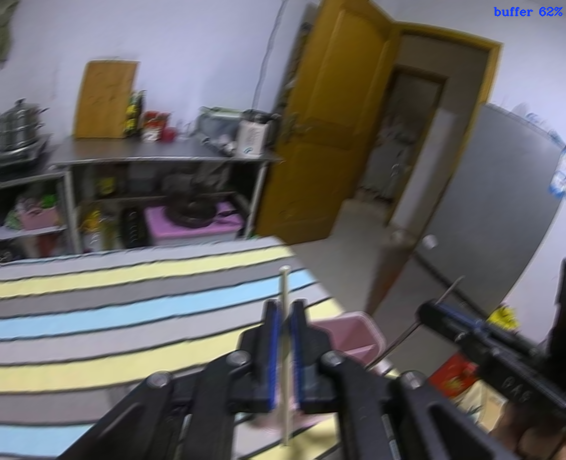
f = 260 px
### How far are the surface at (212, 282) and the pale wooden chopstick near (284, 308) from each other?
Around 0.421 metres.

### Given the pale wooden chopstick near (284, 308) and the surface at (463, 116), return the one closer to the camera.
The closer one is the pale wooden chopstick near (284, 308).

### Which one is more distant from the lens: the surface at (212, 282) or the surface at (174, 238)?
The surface at (174, 238), it's more distant.

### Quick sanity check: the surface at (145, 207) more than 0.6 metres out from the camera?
Yep

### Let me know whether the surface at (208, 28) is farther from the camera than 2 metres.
Nope

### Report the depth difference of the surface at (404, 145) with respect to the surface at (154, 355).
It's 3.288 metres deeper.

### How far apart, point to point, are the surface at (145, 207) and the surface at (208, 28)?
Estimated: 1.153 metres.

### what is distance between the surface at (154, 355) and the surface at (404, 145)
About 4.216 metres.

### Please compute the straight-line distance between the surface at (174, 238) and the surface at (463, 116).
About 2.887 metres, straight-line.

